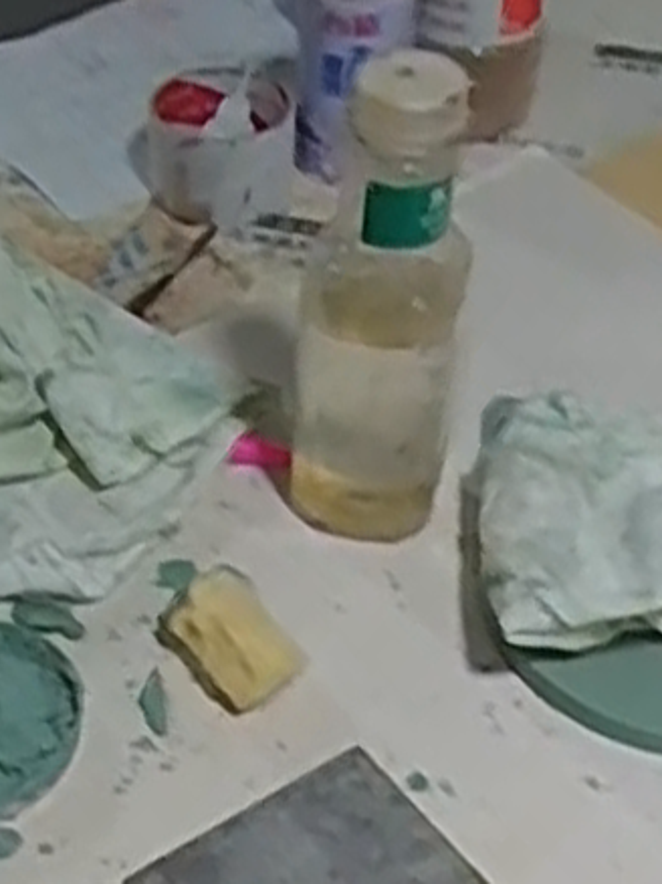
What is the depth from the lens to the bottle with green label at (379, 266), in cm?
55.3
